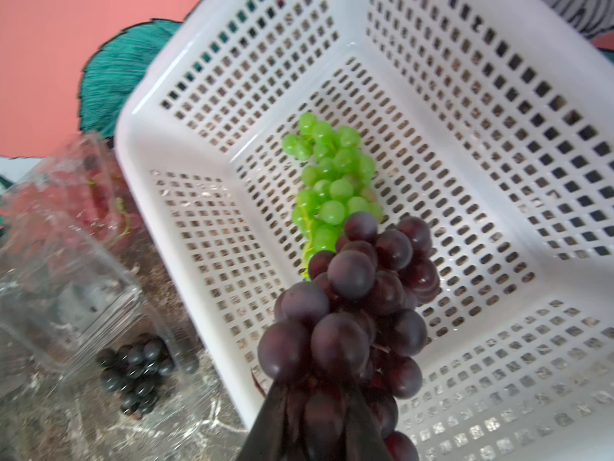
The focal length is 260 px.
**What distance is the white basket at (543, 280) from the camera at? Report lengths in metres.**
About 0.205 m from the camera.

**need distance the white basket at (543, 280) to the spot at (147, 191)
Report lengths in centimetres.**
Best guess: 32.7 cm.

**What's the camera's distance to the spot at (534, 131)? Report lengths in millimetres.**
Depth: 169 mm.

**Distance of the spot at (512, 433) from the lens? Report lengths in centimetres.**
I'd estimate 15.2 cm.

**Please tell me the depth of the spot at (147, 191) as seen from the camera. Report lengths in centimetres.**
Maybe 21.1 cm.

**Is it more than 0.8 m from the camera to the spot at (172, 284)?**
no

